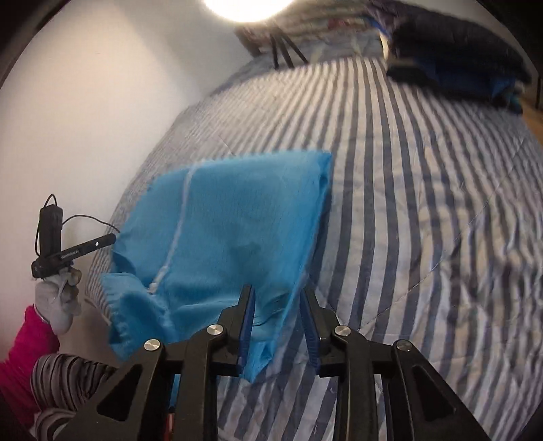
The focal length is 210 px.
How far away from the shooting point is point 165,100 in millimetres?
564

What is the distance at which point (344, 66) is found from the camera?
315mm

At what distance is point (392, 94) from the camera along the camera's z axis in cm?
21.6

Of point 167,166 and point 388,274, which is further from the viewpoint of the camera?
point 167,166

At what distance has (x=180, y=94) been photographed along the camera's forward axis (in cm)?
61.0

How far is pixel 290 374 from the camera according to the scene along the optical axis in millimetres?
126

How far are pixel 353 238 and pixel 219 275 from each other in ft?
0.37

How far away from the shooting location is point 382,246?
14.5cm

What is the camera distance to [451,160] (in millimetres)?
139

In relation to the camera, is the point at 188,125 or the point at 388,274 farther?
the point at 188,125

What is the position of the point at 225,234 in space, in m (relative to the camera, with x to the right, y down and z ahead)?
(-0.043, 0.004, 0.181)

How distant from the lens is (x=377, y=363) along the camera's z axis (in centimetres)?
6.0

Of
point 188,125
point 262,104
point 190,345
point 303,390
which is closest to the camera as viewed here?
point 190,345

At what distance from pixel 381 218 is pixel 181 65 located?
0.89 metres

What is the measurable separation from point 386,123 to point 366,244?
5.96 inches

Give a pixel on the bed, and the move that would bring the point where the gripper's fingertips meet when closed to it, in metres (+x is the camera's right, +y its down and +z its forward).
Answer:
[424, 204], offset (0.121, -0.058, 0.011)

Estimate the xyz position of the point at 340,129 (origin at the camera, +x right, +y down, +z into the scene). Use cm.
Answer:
(7.7, -11.7, 22.0)

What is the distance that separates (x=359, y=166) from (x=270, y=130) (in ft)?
0.52
